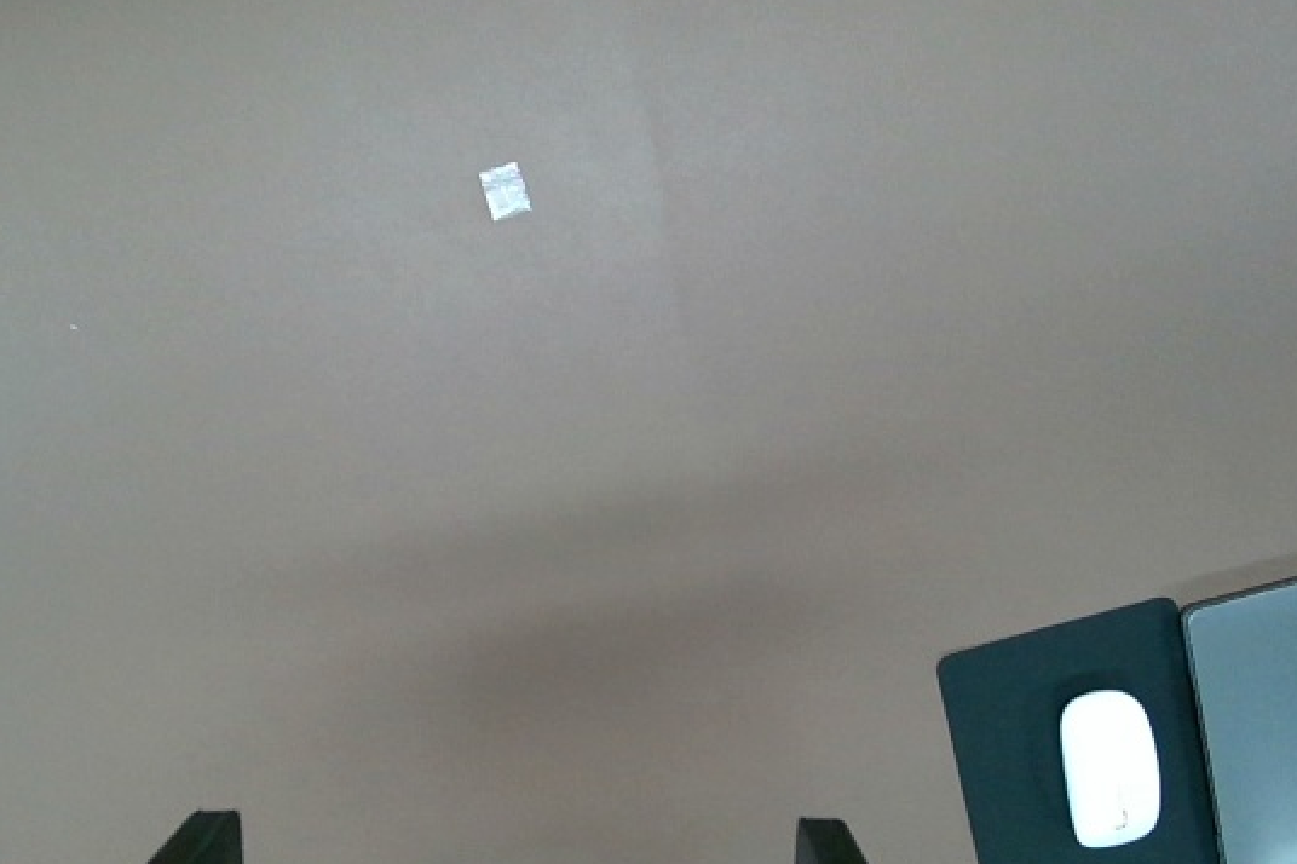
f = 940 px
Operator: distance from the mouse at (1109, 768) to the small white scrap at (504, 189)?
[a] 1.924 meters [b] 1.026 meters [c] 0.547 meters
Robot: c
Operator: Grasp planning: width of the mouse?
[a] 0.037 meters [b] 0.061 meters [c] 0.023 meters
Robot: b
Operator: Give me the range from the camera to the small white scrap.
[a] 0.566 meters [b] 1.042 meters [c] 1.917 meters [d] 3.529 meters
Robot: a
